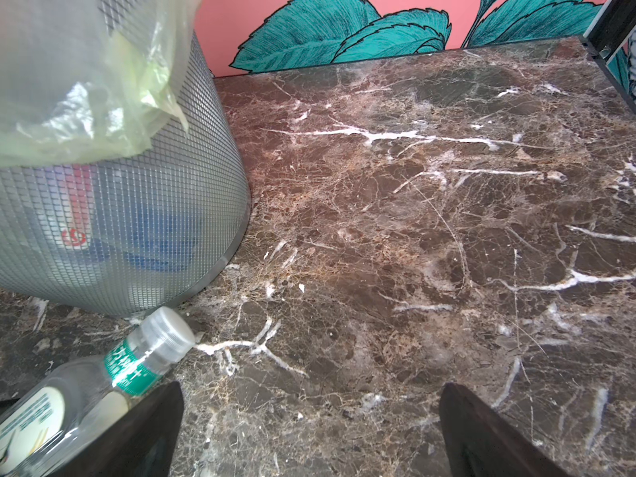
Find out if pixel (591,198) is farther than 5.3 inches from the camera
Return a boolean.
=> true
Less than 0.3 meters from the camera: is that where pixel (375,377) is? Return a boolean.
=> true
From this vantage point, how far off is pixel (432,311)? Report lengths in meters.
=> 0.229
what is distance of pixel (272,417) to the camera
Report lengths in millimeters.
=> 202
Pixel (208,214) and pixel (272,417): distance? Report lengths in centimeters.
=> 16.0
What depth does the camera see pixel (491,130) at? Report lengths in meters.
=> 0.315
